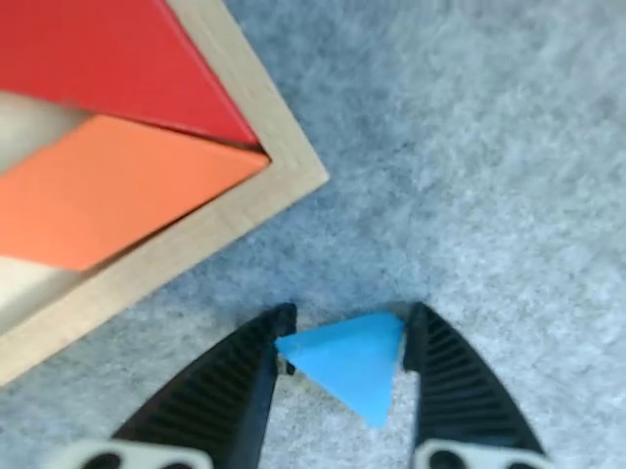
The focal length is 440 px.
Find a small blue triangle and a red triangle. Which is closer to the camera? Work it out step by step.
Small blue triangle: pixel (351, 361), depth ≈ 10.7 cm
Red triangle: pixel (118, 59), depth ≈ 8.3 cm
Compare the depths: 8.3 < 10.7
Closer to the camera: red triangle
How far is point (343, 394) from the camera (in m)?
0.107
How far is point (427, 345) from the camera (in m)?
0.103
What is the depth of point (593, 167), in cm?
11.5
